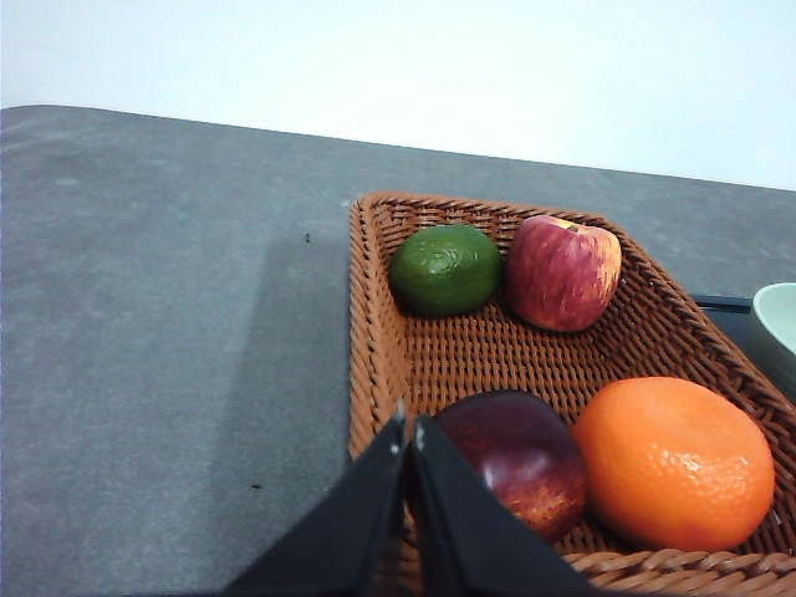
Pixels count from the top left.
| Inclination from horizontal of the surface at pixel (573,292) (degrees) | 81 |
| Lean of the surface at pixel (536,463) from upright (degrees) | 58 |
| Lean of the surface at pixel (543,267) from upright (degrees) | 16 |
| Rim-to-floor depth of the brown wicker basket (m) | 0.05 |
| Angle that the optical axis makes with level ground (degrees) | 31 |
